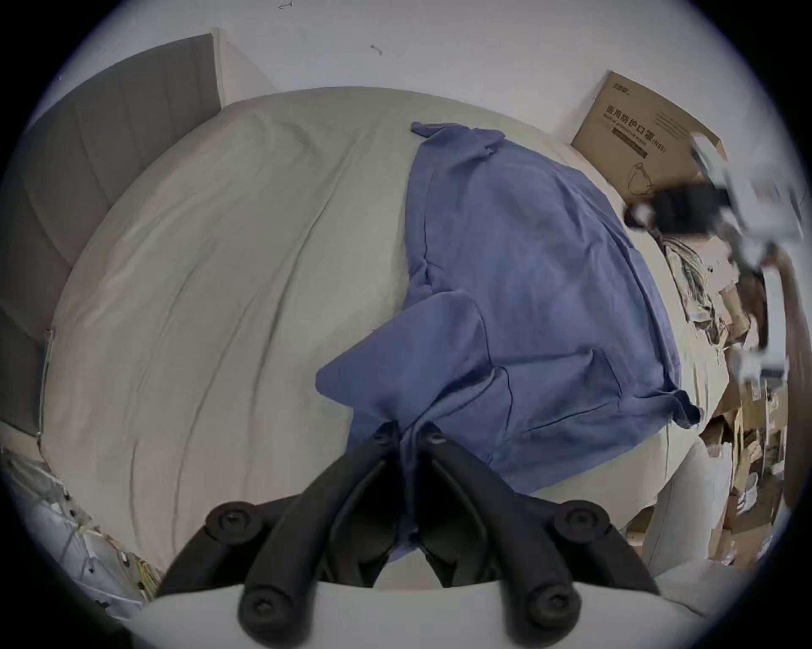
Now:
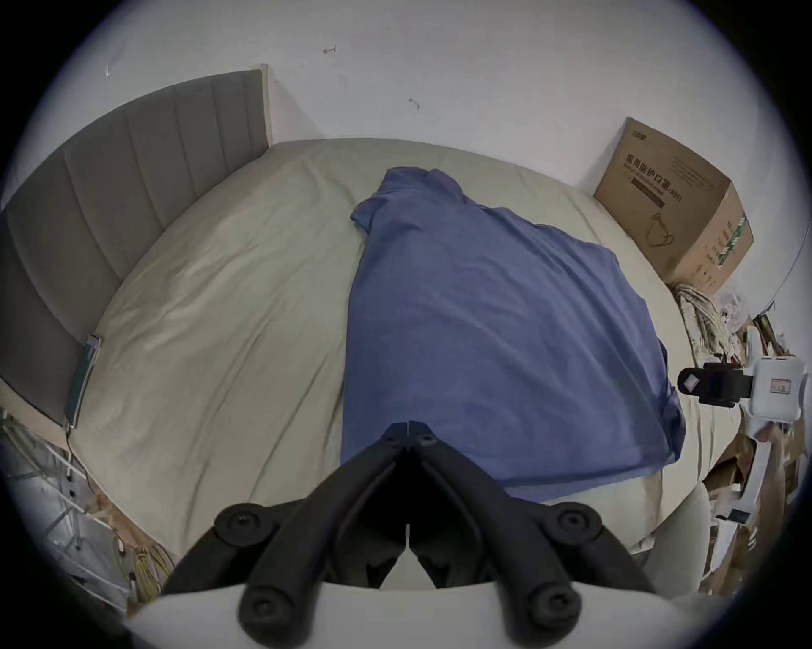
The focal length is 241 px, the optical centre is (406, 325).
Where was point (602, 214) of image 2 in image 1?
[582, 162]
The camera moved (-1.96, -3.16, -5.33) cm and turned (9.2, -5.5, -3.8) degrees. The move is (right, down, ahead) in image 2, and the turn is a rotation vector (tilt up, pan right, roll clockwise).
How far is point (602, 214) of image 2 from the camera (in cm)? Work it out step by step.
Same point in image 1: (582, 162)
Lens distortion: too large to triangulate
Estimated depth ≈ 68.2 cm
